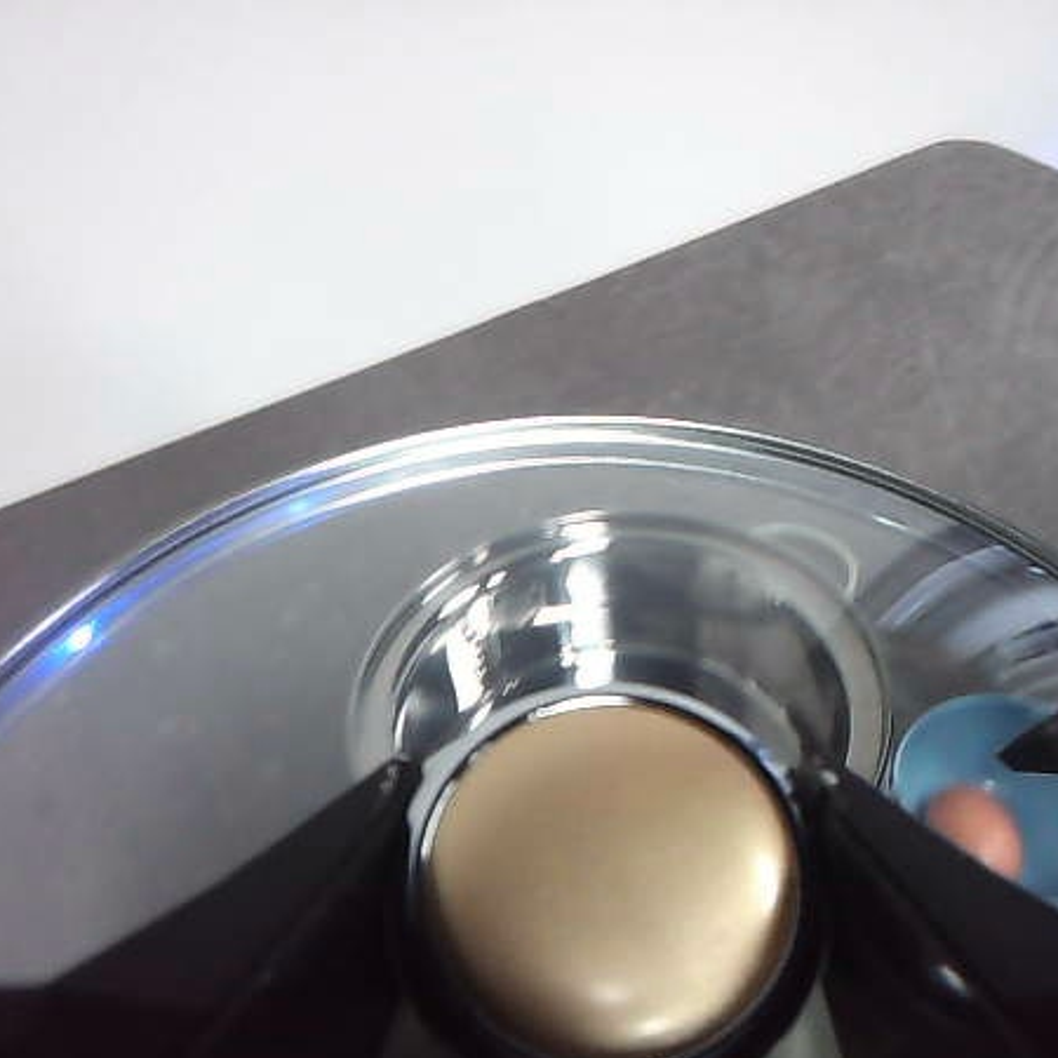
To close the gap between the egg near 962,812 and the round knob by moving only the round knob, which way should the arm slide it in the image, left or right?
Right.
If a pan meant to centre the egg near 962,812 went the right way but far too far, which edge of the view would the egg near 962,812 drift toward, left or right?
Left.
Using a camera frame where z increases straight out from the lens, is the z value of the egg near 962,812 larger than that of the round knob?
Yes.
